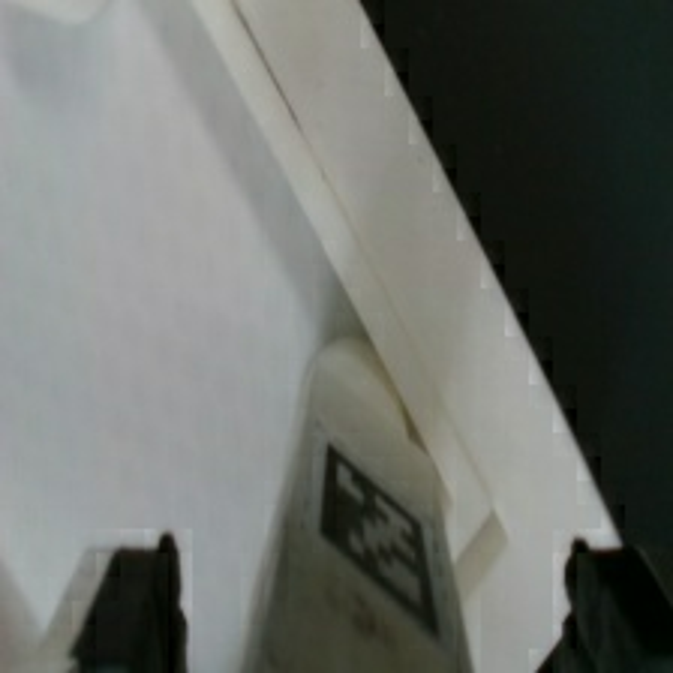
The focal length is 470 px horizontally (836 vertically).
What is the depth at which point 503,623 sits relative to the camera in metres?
0.12

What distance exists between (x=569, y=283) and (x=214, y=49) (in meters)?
0.11

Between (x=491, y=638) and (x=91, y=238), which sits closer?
(x=491, y=638)

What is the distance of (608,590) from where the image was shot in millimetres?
74

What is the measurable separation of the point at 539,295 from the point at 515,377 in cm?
3.1

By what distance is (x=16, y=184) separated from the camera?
14.3cm

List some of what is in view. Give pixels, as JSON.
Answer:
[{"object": "leg", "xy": [386, 497]}]

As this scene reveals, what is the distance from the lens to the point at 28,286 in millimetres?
147

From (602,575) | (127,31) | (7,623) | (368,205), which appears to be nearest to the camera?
(602,575)

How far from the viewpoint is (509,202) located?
136mm

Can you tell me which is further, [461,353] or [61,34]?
[61,34]

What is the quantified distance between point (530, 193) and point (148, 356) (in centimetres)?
11.7

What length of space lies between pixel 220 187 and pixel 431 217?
64mm

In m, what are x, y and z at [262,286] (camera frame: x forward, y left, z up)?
(0.142, 0.024, 0.007)

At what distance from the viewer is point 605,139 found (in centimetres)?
13.3

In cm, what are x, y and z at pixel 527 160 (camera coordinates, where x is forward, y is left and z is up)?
(13.4, -5.2, 2.7)

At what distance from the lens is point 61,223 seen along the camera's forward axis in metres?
0.14

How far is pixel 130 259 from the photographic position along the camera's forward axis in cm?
14.4
